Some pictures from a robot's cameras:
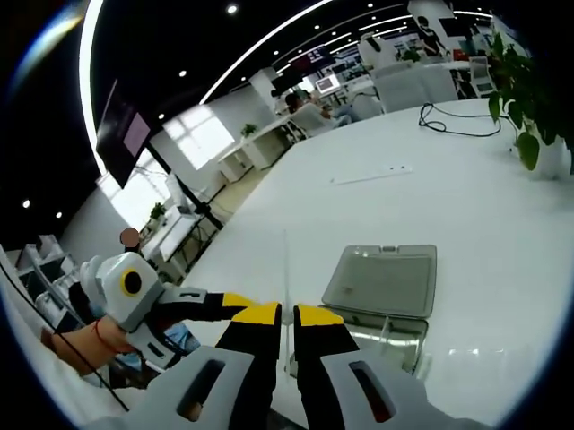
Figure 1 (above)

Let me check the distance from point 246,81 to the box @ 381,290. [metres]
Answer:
6.9 m
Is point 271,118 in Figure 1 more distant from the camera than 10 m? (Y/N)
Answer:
N
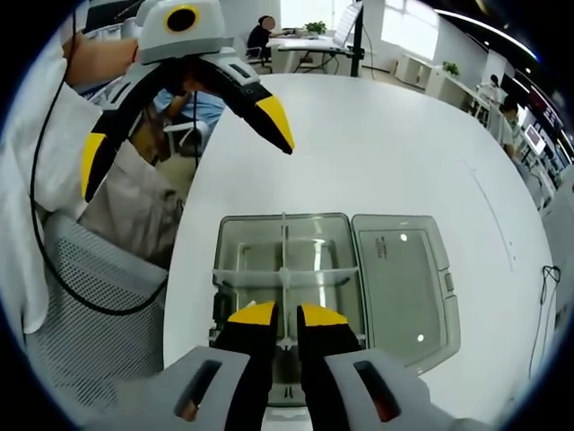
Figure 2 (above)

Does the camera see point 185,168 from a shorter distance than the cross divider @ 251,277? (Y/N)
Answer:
N
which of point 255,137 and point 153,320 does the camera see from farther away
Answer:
point 255,137
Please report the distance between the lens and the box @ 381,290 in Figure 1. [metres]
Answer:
0.2 m
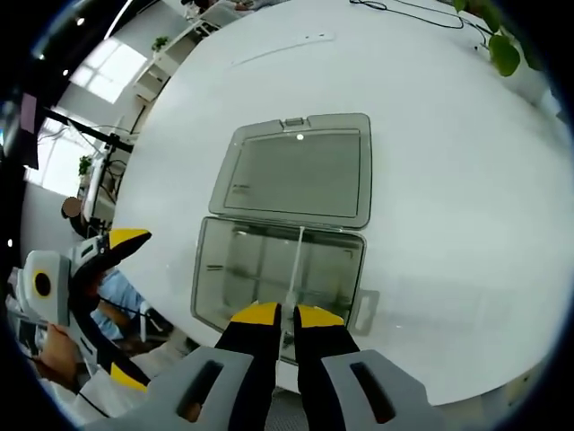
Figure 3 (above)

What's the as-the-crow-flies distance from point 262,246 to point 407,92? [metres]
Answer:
0.3 m
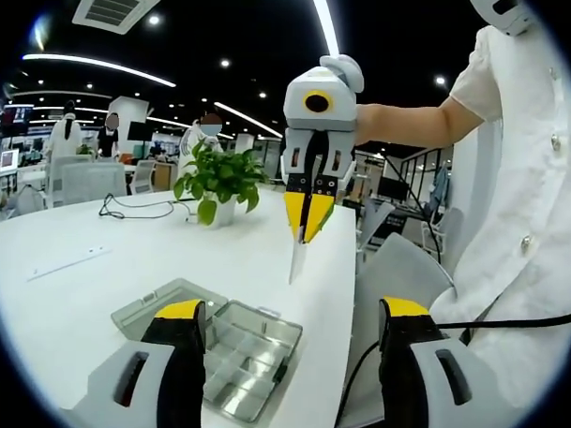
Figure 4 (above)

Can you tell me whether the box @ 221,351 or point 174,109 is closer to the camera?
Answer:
the box @ 221,351
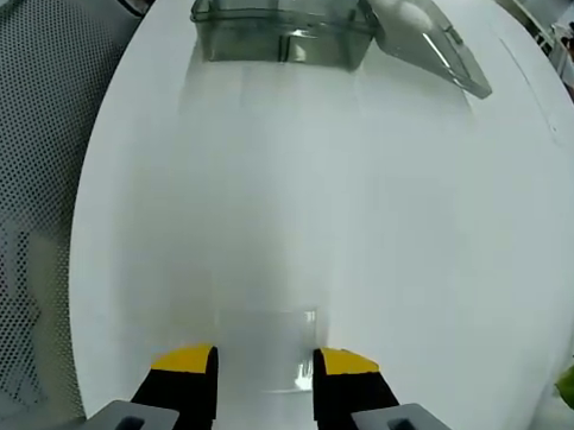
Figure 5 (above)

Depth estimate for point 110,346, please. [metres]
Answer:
0.1 m
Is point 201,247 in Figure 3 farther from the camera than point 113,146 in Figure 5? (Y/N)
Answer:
Y
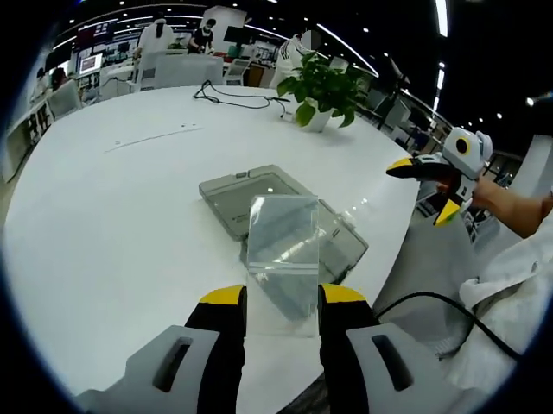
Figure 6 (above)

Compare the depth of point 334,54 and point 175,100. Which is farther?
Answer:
point 334,54
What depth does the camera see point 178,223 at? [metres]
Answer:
0.2 m
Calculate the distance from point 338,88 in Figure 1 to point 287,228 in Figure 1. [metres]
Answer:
2.5 m
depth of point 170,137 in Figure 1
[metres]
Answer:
4.1 m
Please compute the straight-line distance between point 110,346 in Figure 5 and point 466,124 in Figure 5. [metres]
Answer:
0.3 m
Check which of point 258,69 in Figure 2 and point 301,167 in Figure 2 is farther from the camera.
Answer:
point 258,69 in Figure 2
